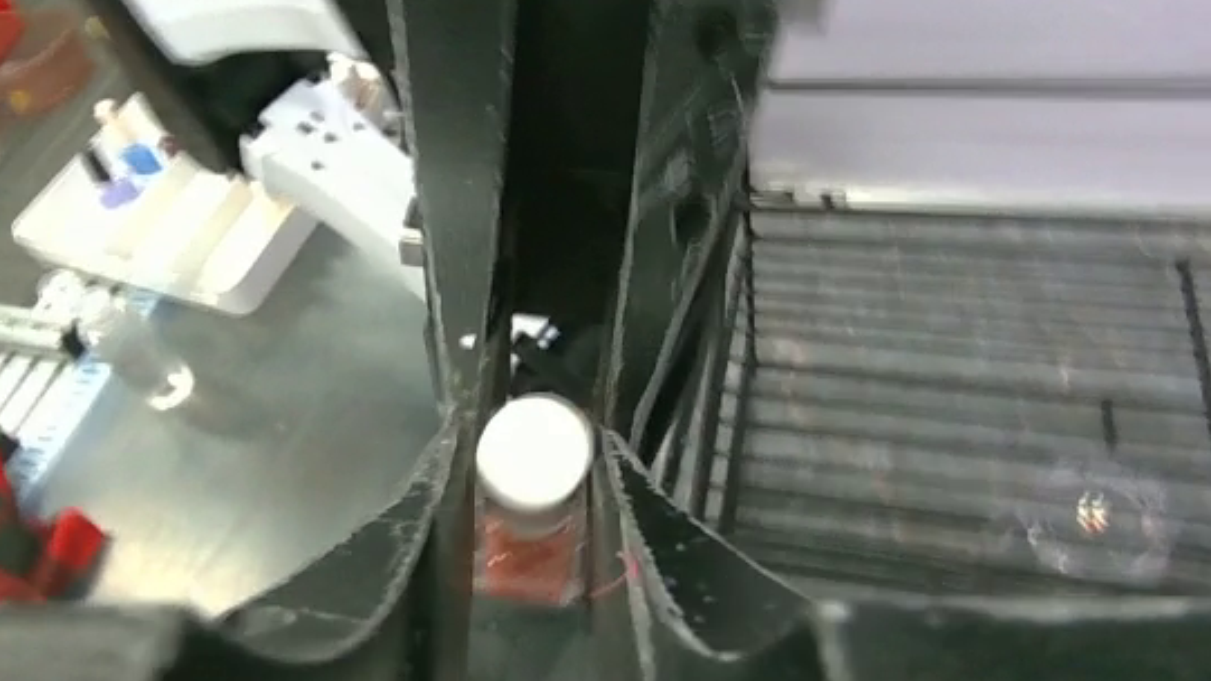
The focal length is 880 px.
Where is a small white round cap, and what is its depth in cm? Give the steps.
Pixel: (536, 444)
Edge pixels: (491, 498), (578, 411)
Apparent size = sqrt((578 - 491)^2 + (498 - 411)^2) = 123 px
Actual size ≈ 1.8 cm
Depth = focal length * actual size / apparent size = 880 * 1.8 / 123 = 12.9 cm
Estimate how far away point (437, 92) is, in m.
0.15
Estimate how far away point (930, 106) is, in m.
0.67
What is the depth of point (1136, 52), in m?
0.58
